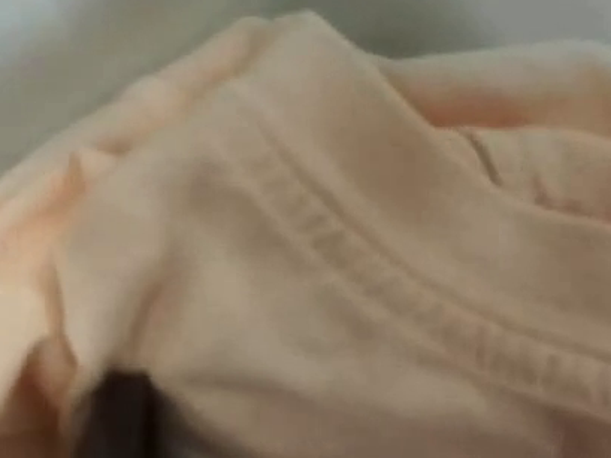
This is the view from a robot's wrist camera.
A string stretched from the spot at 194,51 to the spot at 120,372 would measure 1.9 inches.
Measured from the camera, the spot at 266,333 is 5.6 inches away.
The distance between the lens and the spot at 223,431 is 5.5 inches.
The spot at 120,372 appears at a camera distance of 5.7 inches.
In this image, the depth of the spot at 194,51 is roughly 6.2 inches.
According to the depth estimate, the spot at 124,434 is 5.3 inches from the camera.
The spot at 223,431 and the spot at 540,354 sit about 1.6 inches from each other.
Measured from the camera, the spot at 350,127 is 5.9 inches away.
